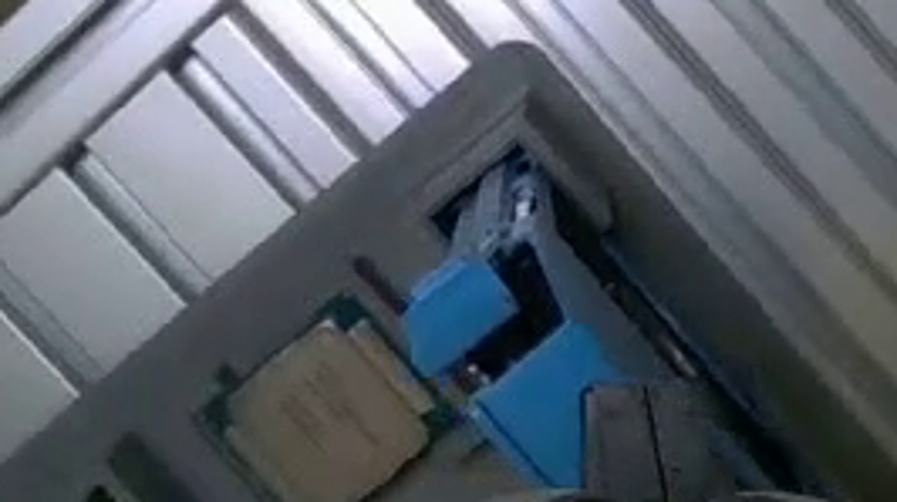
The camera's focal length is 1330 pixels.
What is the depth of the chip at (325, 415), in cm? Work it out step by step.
Real size ≈ 4.3 cm
Edges: (275, 357), (385, 485)
Size in the image = sqrt((385 - 275)^2 + (485 - 357)^2) = 169 px
Depth = focal length * real size / size in the image = 1330 * 4.3 / 169 = 33.8 cm
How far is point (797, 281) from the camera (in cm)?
35.4
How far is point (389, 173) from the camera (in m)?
0.348
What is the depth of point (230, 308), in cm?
35.0
